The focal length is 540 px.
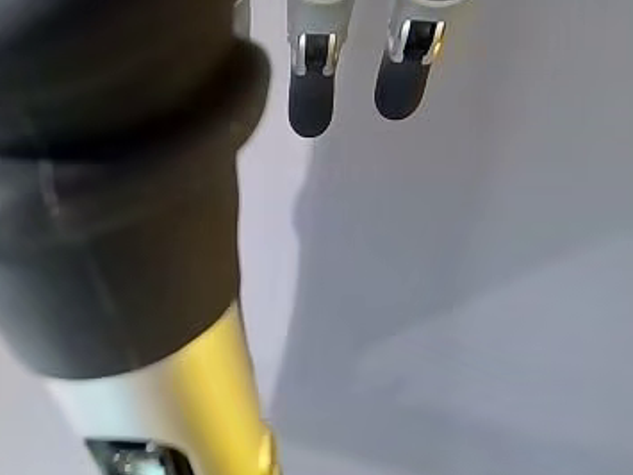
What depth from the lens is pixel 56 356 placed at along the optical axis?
0.214ft

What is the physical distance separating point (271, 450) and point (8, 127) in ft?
0.22

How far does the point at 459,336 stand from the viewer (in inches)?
24.23

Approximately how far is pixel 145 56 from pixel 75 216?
0.69 inches

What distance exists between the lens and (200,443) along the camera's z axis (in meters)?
0.08

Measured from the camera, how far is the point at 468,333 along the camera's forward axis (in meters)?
0.61

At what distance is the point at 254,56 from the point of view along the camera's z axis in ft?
0.20

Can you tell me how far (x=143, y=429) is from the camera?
73 mm

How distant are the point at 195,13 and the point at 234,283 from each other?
0.04 m

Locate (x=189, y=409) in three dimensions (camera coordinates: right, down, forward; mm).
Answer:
(-17, 23, 72)

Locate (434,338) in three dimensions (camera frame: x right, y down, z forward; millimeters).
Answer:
(130, 112, 622)

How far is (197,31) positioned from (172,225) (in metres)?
0.02

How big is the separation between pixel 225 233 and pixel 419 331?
22.78 inches

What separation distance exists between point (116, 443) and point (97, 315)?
25mm

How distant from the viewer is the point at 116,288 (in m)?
0.06

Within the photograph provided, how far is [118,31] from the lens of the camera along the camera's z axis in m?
0.04

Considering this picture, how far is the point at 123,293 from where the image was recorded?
5.9 cm

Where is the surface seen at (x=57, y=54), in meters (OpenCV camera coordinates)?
(-0.021, -0.015, 0.042)
